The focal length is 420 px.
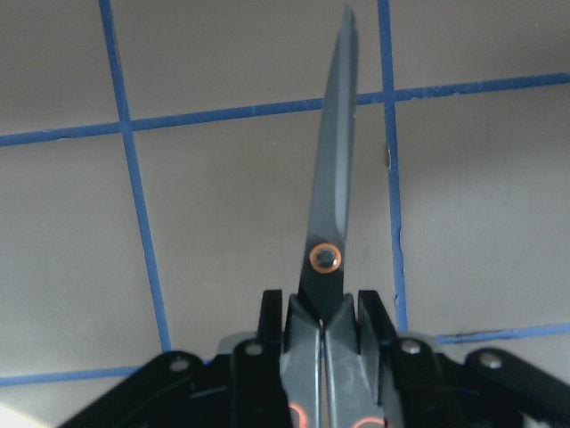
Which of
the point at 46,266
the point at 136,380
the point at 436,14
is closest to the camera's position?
the point at 136,380

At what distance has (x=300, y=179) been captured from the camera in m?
0.385

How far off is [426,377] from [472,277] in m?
0.342

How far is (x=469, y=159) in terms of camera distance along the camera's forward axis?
38.1 cm

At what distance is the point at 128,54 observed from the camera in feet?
1.198

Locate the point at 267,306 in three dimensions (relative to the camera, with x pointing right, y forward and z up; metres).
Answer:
(-0.008, 0.142, -0.032)

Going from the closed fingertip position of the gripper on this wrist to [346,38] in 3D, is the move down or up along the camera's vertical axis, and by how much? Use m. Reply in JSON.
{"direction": "up", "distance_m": 0.096}

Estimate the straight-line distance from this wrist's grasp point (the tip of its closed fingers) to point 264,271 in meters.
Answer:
0.247

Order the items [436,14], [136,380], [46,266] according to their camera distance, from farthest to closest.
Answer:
[46,266] → [436,14] → [136,380]

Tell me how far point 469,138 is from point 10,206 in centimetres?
43.3

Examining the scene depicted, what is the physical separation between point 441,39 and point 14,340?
50.0cm

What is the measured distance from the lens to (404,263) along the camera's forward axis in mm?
401

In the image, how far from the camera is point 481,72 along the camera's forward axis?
0.367 meters

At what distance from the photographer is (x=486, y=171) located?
1.258 feet

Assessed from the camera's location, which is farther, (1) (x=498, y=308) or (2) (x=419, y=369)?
(1) (x=498, y=308)

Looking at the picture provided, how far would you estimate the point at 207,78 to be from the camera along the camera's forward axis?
1.210ft

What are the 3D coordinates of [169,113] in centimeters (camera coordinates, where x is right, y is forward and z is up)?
(-11.0, 37.5, 8.9)

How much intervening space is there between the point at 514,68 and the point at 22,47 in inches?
17.07

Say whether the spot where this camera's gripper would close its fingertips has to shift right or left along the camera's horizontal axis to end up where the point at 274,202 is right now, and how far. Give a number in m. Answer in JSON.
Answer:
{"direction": "left", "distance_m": 0.028}

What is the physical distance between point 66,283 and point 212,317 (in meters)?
0.147

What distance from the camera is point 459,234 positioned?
395mm

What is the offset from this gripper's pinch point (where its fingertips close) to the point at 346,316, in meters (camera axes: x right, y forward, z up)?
(0.007, -0.016, 0.003)

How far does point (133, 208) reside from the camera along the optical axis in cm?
39.2

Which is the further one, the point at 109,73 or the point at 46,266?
the point at 46,266

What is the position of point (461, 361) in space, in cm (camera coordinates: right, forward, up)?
(17.1, 42.0, -15.0)

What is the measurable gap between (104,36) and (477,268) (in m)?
0.403

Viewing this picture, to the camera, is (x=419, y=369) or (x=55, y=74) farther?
(x=55, y=74)
